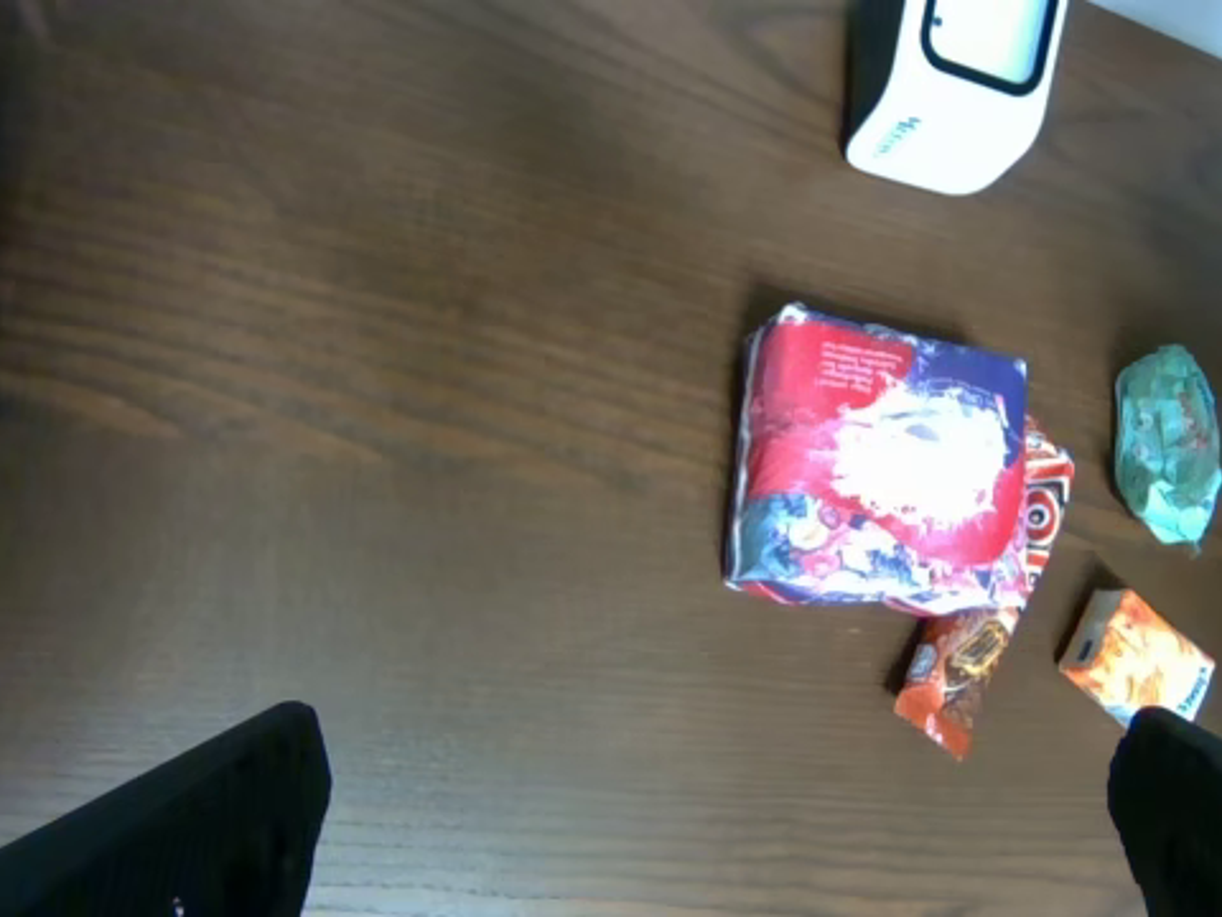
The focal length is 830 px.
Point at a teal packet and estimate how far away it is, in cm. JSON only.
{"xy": [1169, 436], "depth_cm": 44.2}
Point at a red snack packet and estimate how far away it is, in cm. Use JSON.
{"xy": [966, 638], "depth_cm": 38.8}
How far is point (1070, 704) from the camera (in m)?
0.44
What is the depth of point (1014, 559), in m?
0.36
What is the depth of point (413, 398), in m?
0.34
